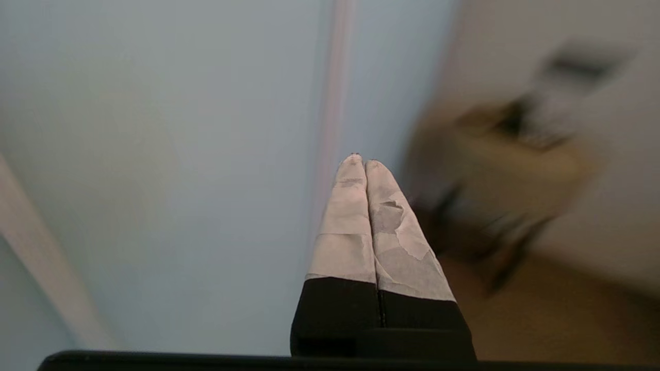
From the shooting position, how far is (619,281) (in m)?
1.547

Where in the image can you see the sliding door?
[155,155]
